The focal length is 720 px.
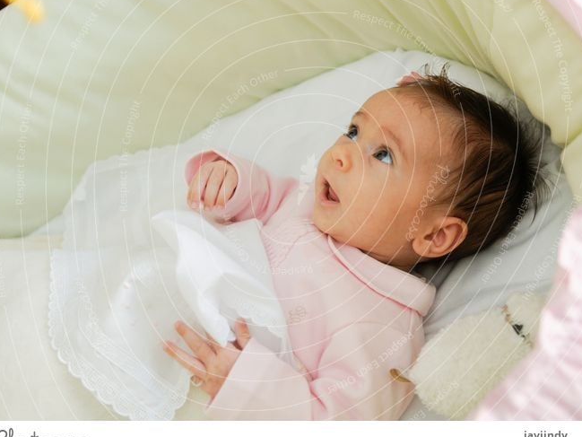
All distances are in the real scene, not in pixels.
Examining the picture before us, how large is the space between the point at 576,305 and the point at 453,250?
0.17 meters

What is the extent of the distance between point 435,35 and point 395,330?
28cm

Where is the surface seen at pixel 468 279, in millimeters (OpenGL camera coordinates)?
(147, -51, -596)

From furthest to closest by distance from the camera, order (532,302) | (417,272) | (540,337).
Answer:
(417,272), (532,302), (540,337)

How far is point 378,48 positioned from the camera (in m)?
0.70

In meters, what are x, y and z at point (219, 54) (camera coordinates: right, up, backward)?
(-0.07, 0.15, -0.68)

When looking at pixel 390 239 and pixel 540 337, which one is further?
pixel 390 239

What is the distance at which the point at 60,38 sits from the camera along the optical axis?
2.05 ft

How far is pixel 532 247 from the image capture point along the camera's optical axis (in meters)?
0.57

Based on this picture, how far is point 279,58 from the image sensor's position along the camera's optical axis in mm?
693

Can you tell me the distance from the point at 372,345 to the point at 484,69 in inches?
10.7

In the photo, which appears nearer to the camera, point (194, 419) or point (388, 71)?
point (194, 419)

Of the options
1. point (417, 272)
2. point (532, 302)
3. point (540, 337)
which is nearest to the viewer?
point (540, 337)

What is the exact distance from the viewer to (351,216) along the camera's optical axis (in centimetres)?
59

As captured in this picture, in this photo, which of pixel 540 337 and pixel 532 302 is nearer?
pixel 540 337

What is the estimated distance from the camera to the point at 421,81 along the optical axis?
0.60 m

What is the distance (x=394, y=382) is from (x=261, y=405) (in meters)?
0.10

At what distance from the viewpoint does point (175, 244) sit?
572 mm

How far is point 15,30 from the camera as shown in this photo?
23.9 inches

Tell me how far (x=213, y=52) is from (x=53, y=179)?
188mm

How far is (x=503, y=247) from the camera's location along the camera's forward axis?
59cm

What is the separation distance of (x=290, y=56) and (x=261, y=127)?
75 mm

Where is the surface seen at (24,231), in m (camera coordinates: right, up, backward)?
(-0.24, -0.01, -0.65)
